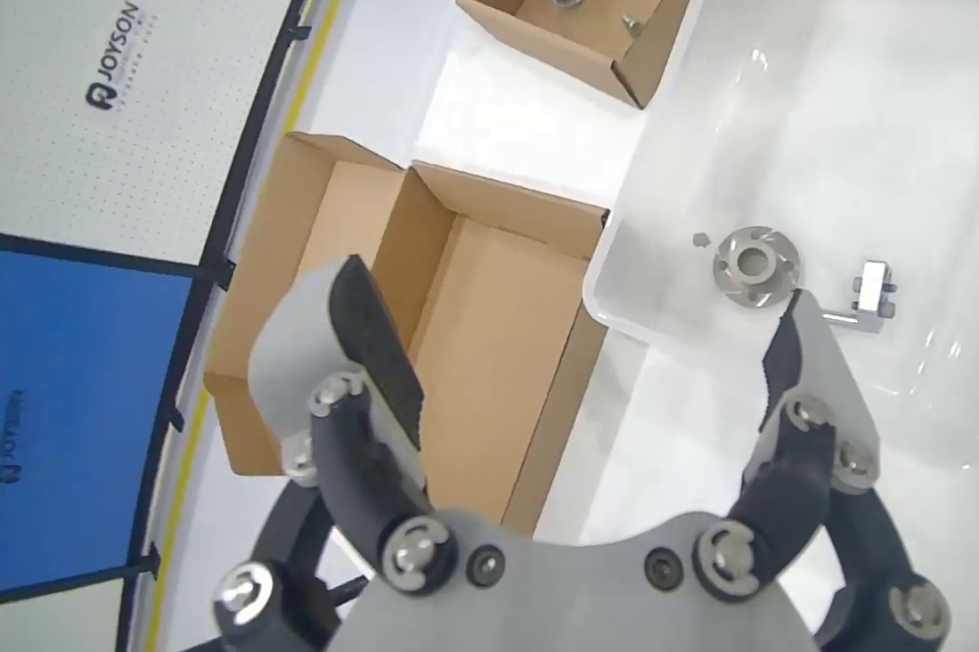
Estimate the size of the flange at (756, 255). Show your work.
True size ≈ 5.5 cm
Edge pixels: (756, 226), (756, 308)
Size in pixels = 308 − 226 = 82 px
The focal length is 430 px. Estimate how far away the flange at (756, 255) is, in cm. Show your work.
Distance from the camera = focal length × true size ÷ size in pixels = 430 × 5.5 ÷ 82 = 28.8 cm
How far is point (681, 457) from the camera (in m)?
0.29
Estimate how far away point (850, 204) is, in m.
0.27
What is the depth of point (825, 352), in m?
0.10
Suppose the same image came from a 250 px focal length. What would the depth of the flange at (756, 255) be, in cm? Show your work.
Distance from the camera = focal length × true size ÷ size in pixels = 250 × 5.5 ÷ 82 = 16.8 cm
